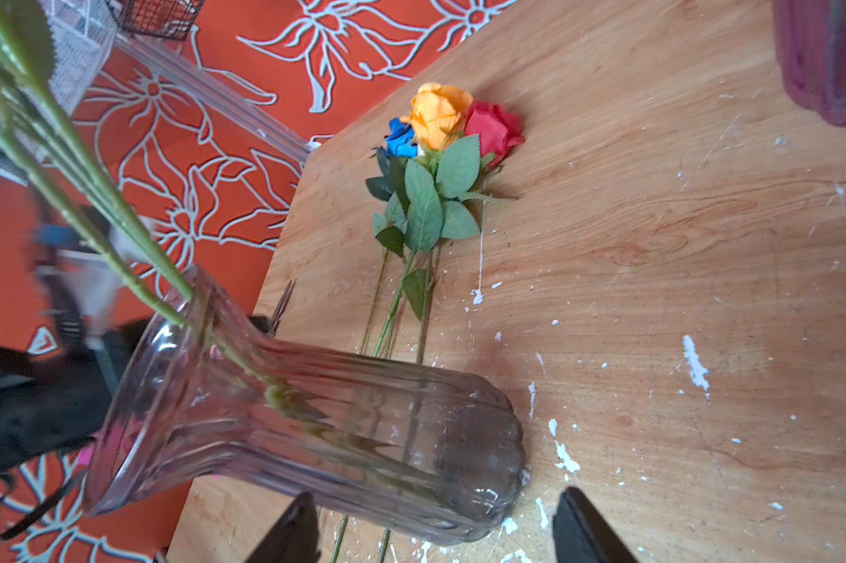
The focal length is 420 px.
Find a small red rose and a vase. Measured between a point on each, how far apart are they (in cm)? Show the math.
Small red rose: pixel (493, 122), depth ~ 37.3 cm
Vase: pixel (393, 437), depth ~ 21.6 cm
Offset in the image plane ~ 21.5 cm
Depth offset = 37.3 - 21.6 = 15.7 cm
Total distance = sqrt(offset in the image plane**2 + depth offset**2) = sqrt(21.5**2 + 15.7**2) = 26.6 cm
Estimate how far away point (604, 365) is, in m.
0.259
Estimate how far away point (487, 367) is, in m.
0.327
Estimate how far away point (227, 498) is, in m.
0.565
